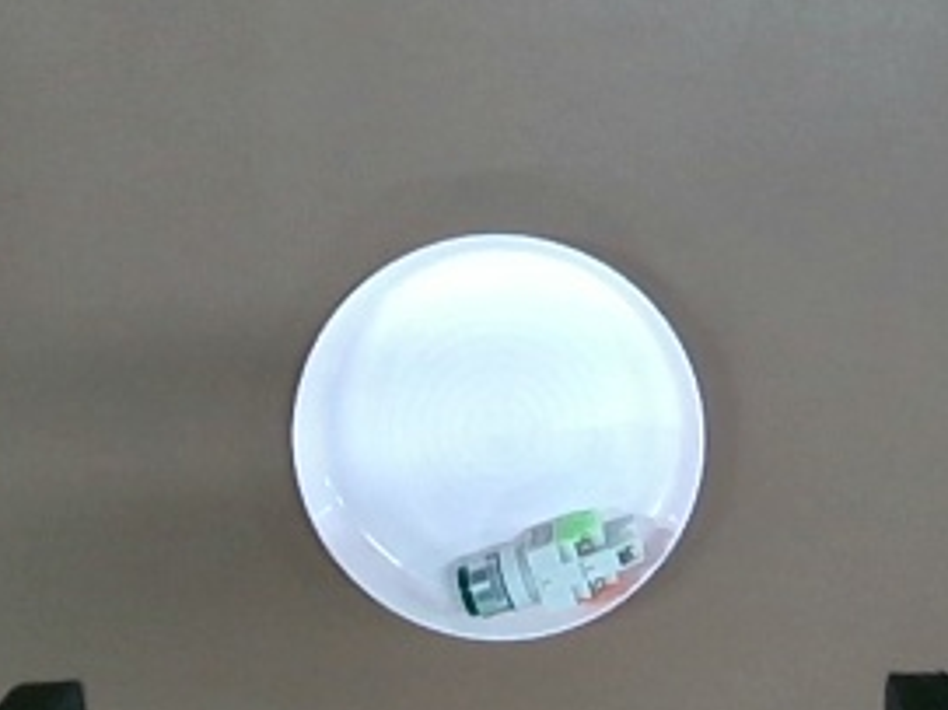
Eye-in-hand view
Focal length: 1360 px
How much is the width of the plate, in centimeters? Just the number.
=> 18.3
